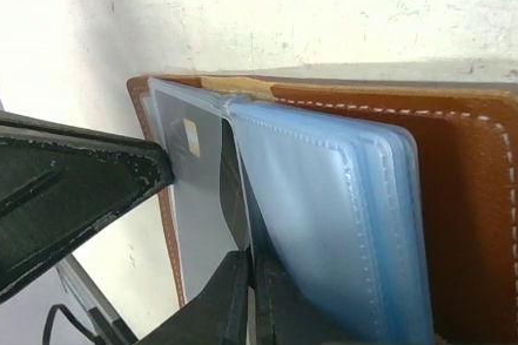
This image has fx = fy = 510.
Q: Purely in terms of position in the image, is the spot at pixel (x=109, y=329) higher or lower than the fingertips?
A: In the image, the spot at pixel (x=109, y=329) appears lower than the fingertips.
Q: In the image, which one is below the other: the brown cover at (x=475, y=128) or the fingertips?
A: The fingertips appear below the brown cover at (x=475, y=128) in the image.
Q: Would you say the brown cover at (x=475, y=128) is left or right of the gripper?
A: For the brown cover at (x=475, y=128), it's right.
